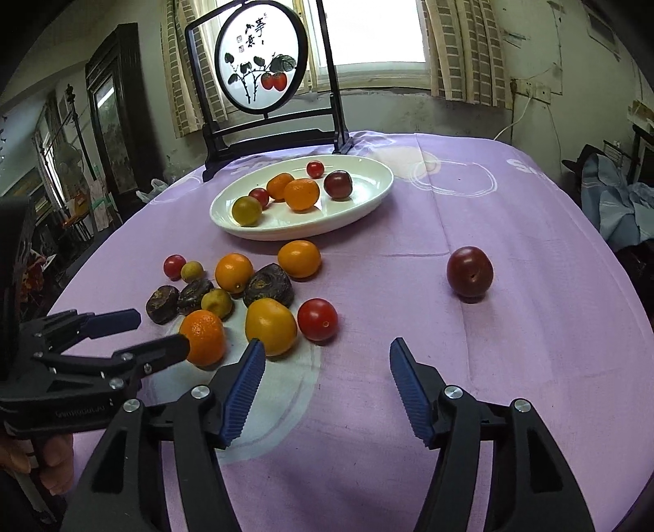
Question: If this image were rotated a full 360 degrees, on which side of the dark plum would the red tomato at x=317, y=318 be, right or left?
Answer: Left.

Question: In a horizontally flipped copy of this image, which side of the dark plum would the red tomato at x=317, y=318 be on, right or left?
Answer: Right.

